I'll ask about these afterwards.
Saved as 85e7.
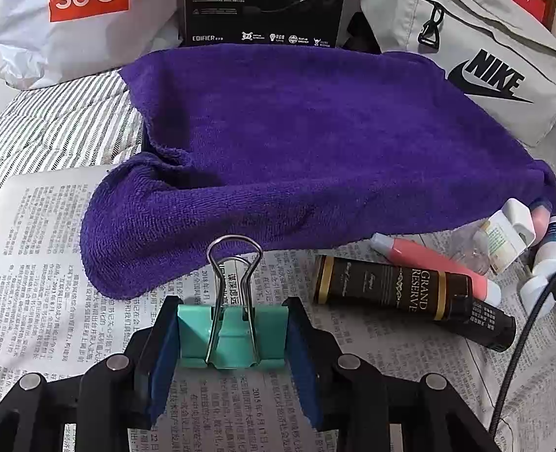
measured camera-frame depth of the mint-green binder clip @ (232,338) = 10.3 cm
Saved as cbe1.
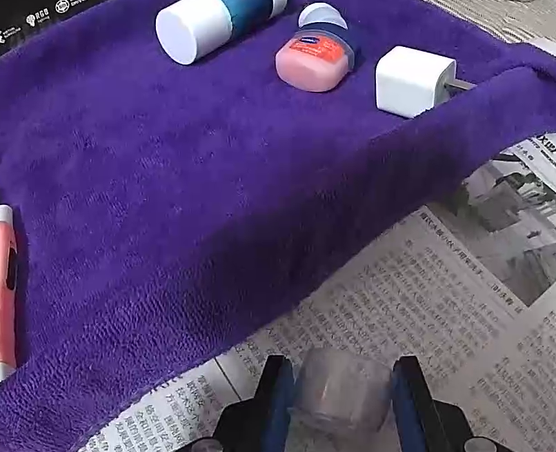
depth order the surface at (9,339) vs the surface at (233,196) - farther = the surface at (233,196)
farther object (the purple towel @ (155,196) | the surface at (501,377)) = the purple towel @ (155,196)
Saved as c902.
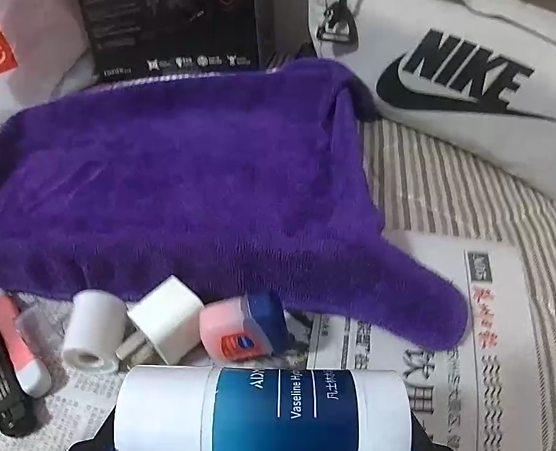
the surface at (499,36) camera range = 22.0 cm
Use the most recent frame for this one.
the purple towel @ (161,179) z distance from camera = 26.7 cm
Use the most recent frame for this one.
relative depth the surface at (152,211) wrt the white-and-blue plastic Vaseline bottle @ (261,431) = 16.9 cm
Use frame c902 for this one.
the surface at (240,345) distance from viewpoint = 15.3 cm
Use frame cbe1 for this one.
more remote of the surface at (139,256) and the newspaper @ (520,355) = the surface at (139,256)
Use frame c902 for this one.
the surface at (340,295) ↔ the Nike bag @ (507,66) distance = 20.6 cm
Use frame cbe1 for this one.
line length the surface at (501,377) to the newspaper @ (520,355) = 1.1 cm
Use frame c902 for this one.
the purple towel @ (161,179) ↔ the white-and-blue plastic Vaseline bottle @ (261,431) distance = 22.3 cm
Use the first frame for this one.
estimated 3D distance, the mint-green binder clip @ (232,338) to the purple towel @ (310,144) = 14.6 cm
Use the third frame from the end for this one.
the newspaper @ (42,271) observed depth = 11.5 cm
